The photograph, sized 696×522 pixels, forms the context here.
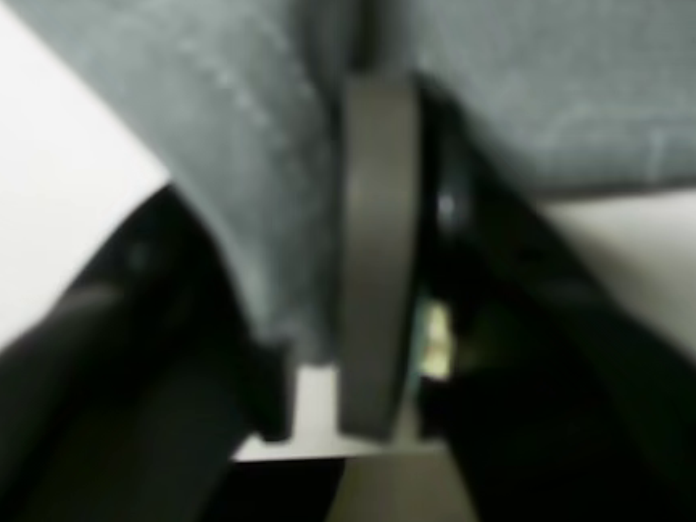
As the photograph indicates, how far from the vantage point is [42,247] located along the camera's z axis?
16.8 cm

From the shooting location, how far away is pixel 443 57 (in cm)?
11.6

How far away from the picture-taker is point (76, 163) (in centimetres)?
15.3

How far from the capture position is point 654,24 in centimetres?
10.9

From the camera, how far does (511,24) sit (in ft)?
0.368

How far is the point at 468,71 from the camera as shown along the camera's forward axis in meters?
0.116

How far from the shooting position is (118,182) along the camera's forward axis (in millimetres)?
153
